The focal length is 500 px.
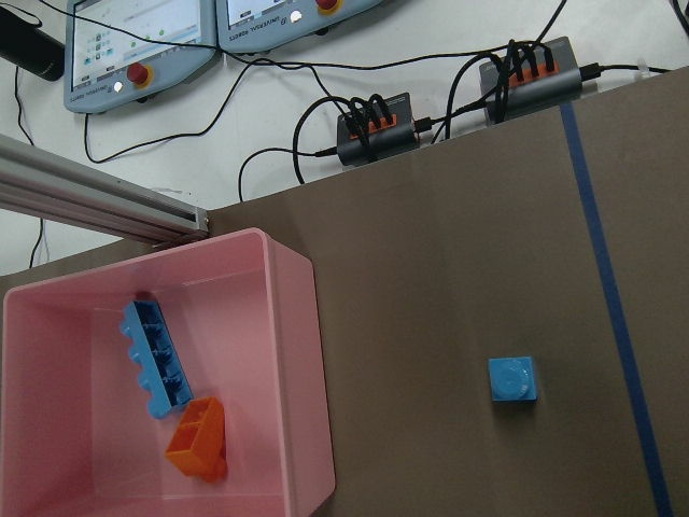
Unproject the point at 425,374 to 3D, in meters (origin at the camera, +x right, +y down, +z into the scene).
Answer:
(0.070, 0.103, 0.435)

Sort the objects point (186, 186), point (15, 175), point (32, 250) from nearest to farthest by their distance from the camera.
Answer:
point (15, 175), point (186, 186), point (32, 250)

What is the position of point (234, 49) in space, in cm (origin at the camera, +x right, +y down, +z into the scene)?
(-15.4, -28.6, 68.5)

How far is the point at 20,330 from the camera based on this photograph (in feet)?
1.722

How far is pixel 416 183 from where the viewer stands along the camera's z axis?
0.466 meters

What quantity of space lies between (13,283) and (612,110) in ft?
2.416

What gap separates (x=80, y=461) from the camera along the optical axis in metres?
0.554

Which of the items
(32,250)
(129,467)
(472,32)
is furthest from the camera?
(32,250)

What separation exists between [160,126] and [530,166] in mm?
564

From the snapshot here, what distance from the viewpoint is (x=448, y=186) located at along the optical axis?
0.453 m

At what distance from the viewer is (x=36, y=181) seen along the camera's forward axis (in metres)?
0.365

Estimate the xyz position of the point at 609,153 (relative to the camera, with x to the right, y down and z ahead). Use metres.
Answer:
(0.215, -0.084, 0.404)

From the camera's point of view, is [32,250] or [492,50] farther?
[32,250]

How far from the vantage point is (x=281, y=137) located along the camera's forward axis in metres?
0.667

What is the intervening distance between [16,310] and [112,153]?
34.7cm

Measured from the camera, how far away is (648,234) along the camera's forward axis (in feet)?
1.263

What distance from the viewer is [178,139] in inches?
29.16

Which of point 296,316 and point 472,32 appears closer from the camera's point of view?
point 296,316

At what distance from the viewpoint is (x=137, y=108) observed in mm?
785

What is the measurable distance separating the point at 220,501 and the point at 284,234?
269 mm

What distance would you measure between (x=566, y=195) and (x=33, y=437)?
0.569 meters

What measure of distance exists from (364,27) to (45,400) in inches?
22.72

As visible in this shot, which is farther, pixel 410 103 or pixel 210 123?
pixel 210 123
